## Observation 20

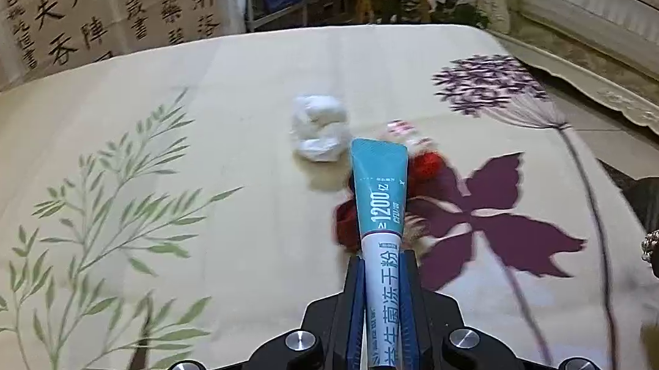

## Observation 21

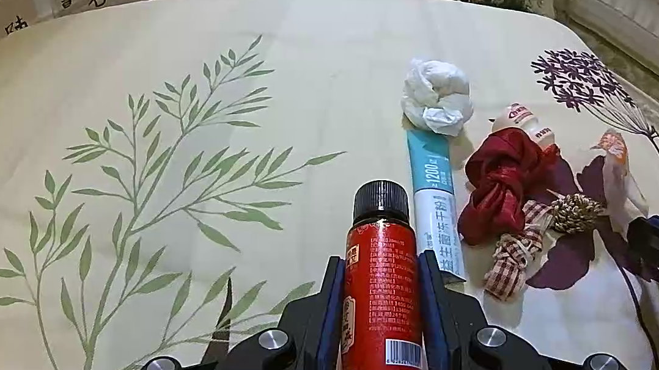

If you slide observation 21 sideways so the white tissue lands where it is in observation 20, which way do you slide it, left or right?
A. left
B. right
A
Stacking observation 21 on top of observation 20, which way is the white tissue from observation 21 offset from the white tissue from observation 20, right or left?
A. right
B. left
A
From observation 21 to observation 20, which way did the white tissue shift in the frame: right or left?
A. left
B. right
A
